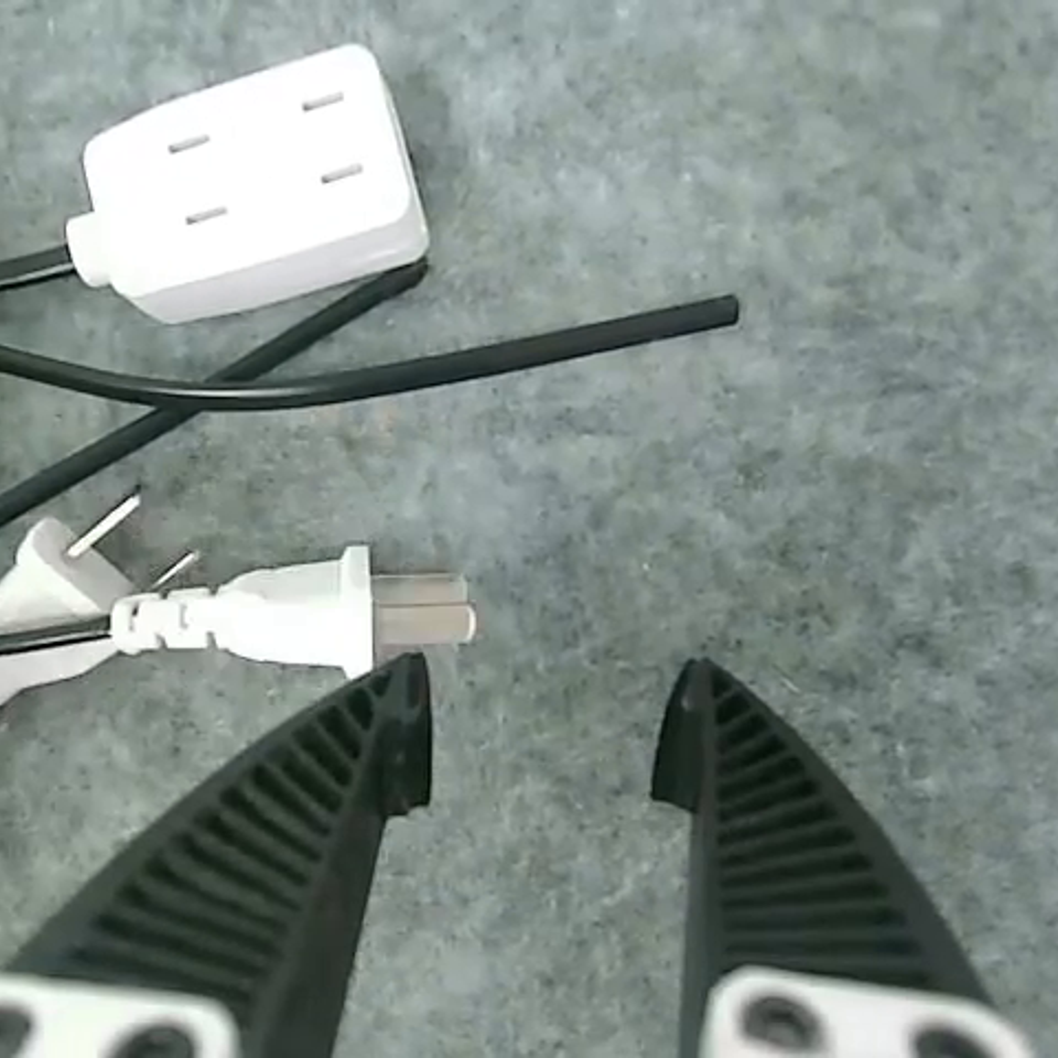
Measured along its longest side, the two-way socket is about 58 mm.
The white two-prong plug is at a depth of 149 mm.
